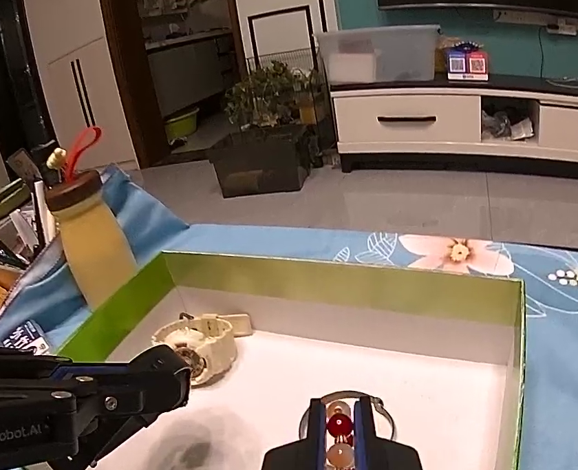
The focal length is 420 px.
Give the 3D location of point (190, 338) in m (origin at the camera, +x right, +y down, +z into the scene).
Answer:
(-0.069, 0.070, 0.284)

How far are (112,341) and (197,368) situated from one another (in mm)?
69

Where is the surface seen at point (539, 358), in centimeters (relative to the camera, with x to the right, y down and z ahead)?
(17.4, 8.2, 25.0)

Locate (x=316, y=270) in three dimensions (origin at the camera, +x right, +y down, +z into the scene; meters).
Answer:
(0.018, 0.023, 0.280)

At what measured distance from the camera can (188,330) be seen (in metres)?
0.29

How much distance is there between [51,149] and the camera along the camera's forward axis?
1.565 feet

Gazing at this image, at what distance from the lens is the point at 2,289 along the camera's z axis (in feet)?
1.50

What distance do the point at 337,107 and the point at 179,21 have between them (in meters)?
2.86

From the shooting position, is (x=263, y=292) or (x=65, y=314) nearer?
(x=263, y=292)

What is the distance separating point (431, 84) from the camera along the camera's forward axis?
4.972 feet

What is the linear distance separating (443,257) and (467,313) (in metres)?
0.14

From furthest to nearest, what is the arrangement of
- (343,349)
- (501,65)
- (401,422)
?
(501,65) → (343,349) → (401,422)

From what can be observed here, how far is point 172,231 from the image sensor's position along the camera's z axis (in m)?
0.52

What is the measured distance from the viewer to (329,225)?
147.6 centimetres

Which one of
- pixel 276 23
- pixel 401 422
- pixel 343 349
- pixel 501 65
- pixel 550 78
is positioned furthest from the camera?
pixel 276 23

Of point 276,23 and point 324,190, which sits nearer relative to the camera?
point 324,190

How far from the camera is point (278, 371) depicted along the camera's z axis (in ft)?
0.96

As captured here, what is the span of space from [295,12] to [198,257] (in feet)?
6.15

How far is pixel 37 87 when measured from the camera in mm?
2676

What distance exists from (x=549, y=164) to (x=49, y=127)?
3.25 m

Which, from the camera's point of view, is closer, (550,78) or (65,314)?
(65,314)

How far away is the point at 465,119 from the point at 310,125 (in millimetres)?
675

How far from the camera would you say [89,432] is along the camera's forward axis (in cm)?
15.1
